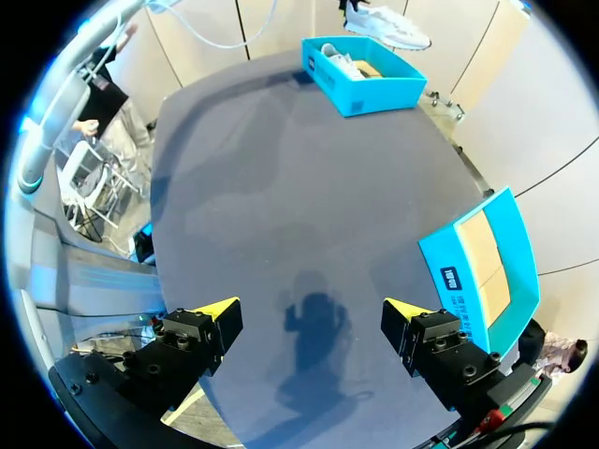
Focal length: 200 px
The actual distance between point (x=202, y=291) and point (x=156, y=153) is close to 51.9 cm.
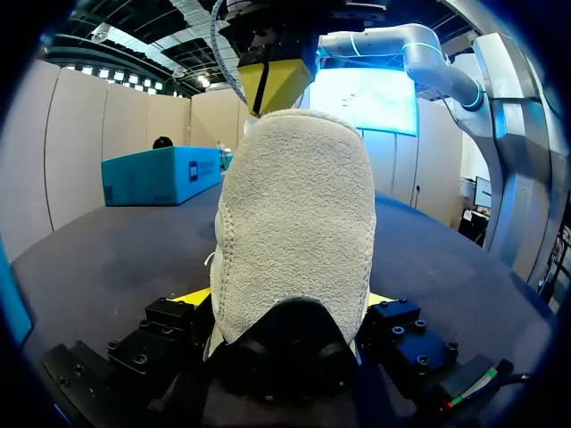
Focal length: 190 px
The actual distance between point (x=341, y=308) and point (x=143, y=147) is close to 256.5 cm.
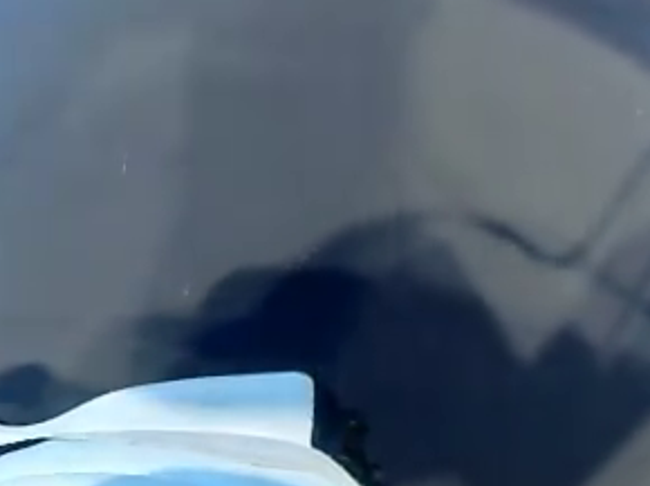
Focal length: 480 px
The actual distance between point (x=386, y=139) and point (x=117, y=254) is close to 15.7 cm.
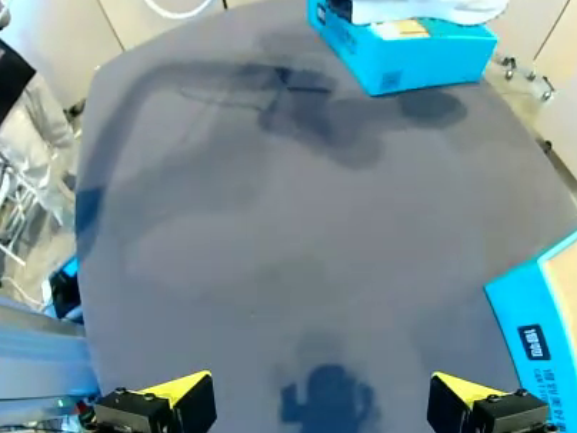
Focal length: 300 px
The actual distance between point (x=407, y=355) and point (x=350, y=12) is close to 46.3 cm.
